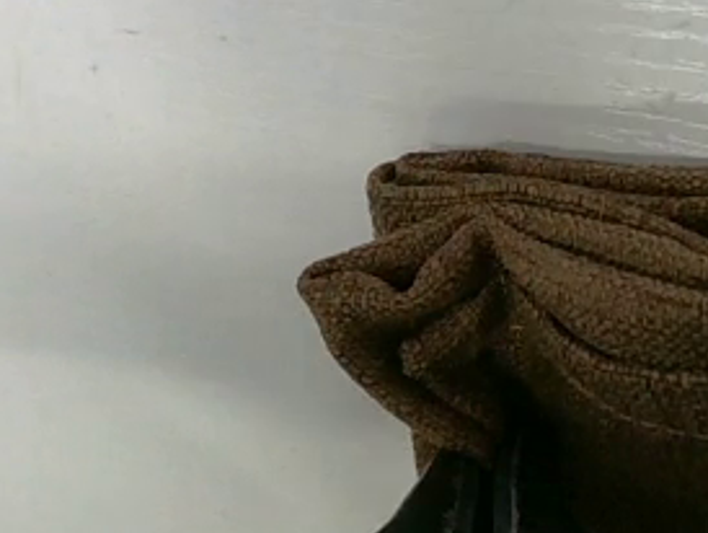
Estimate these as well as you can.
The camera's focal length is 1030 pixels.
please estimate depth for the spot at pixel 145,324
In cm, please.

19.5 centimeters

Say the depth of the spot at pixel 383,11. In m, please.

0.144 meters

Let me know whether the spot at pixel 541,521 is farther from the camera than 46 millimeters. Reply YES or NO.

YES

